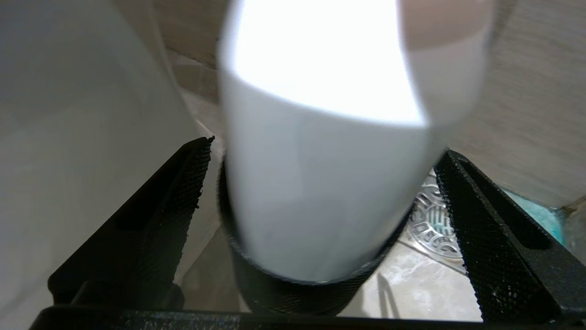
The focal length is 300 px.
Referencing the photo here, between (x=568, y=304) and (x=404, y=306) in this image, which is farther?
(x=404, y=306)

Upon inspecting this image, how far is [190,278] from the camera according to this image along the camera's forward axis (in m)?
0.243

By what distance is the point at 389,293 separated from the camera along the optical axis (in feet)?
0.840

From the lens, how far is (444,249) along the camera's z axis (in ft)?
0.961

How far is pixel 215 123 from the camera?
1.356ft

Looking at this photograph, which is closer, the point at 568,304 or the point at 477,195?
the point at 568,304

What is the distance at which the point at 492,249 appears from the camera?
0.077 m

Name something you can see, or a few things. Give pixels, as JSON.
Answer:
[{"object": "white cylinder", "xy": [321, 183]}]

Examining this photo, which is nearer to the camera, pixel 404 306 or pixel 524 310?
pixel 524 310

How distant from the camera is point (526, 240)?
7.3cm

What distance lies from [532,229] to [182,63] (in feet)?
1.685

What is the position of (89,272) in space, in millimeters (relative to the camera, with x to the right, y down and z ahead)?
(-43, 23, 61)

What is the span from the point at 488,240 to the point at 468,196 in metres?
0.015

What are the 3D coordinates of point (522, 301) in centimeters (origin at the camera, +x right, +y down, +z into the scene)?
(5.2, 3.2, 6.7)

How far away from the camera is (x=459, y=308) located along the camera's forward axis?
25.2 centimetres

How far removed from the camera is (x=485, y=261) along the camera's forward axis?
8.0cm

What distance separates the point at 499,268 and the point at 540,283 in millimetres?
11
